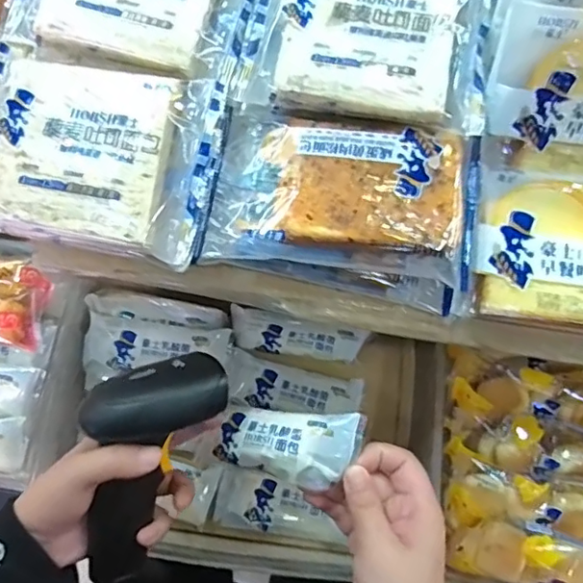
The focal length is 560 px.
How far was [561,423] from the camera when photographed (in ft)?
1.454

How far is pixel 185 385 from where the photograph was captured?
35.0 centimetres

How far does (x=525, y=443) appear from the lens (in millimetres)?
431

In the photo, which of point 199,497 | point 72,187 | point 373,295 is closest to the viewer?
point 72,187

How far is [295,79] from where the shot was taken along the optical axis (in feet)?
1.067

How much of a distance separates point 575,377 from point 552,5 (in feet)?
0.929

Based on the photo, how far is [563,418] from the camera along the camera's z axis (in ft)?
1.455

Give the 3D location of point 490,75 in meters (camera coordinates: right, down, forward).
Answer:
(0.116, -0.126, 0.334)

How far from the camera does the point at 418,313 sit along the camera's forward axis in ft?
1.134

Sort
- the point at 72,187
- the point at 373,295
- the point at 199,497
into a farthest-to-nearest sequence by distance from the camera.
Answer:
the point at 199,497 > the point at 373,295 > the point at 72,187

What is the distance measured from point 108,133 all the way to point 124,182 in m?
0.032

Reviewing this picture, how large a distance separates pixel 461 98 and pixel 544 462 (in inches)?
11.01

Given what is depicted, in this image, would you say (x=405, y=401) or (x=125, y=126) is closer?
(x=125, y=126)

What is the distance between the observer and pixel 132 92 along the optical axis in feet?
1.054

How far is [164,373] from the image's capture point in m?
0.358

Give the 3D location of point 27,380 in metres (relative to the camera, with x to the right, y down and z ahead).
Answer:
(-0.206, 0.069, 0.430)

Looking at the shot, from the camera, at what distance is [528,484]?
1.366ft

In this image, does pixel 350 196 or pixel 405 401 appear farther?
pixel 405 401

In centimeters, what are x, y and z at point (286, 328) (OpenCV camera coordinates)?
(-0.5, 3.1, 48.1)

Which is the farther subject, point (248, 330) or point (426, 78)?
point (248, 330)

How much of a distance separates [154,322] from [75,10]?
245 millimetres

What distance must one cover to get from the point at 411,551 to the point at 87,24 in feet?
1.186

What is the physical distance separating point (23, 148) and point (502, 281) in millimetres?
287
